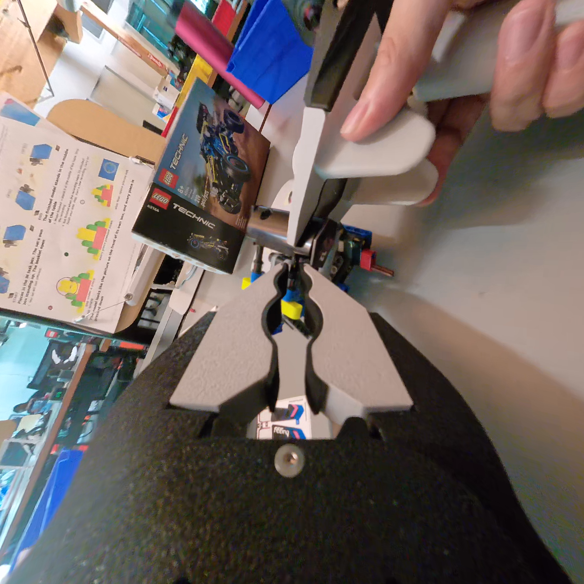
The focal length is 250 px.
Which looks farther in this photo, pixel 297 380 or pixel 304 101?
pixel 297 380

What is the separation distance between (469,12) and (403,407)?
15.2 centimetres

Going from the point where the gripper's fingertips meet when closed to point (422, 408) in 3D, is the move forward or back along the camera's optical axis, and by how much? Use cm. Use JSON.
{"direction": "back", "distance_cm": 8.9}

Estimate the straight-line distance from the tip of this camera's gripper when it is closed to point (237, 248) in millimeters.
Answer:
247

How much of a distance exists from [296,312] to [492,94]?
0.445 ft

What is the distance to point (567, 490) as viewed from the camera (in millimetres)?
90

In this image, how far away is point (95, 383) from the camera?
166.5cm

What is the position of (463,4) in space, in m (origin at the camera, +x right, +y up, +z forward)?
(0.066, 0.111, 0.095)

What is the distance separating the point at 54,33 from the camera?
4.733 m

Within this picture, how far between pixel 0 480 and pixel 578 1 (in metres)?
4.320

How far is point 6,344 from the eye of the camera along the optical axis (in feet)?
12.098

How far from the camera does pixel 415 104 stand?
0.134m

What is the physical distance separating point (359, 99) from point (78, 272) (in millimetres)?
467

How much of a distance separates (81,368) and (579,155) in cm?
193.4

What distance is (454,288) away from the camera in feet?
0.461

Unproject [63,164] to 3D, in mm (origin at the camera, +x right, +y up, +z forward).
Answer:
(-360, 201, 386)

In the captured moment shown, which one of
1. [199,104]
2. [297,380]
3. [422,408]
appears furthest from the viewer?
[199,104]

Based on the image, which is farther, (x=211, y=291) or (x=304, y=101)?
(x=211, y=291)

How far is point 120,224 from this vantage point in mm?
399

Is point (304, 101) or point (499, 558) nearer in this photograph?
point (499, 558)

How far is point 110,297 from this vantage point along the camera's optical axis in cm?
39.4

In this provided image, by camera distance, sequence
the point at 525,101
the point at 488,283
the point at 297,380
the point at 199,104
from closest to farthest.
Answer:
the point at 525,101 → the point at 488,283 → the point at 297,380 → the point at 199,104

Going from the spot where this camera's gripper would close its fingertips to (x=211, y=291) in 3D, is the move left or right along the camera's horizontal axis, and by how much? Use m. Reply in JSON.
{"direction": "left", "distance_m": 0.138}

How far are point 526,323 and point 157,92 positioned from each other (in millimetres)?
2483

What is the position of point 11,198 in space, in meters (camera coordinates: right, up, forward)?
(-0.428, 0.143, 0.374)

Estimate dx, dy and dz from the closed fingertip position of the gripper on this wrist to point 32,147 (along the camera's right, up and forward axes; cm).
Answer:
(-40.1, 20.8, 22.6)

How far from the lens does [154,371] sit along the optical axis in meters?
0.073
